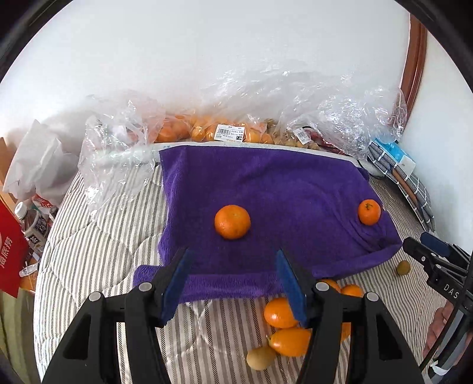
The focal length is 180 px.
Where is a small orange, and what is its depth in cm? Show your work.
Pixel: (232, 221)
Edge pixels: (214, 222), (250, 222)
Size in pixels = 250 − 214 = 36 px
Real size ≈ 4.0 cm
Depth = focal length × real size ÷ size in pixels = 180 × 4.0 ÷ 36 = 20.0 cm
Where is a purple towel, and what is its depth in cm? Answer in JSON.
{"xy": [301, 200], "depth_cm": 26.3}
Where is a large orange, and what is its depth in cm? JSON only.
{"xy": [278, 314], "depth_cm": 13.9}
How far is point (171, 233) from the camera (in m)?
0.172
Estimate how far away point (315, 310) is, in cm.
5.8
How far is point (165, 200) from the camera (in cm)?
24.6
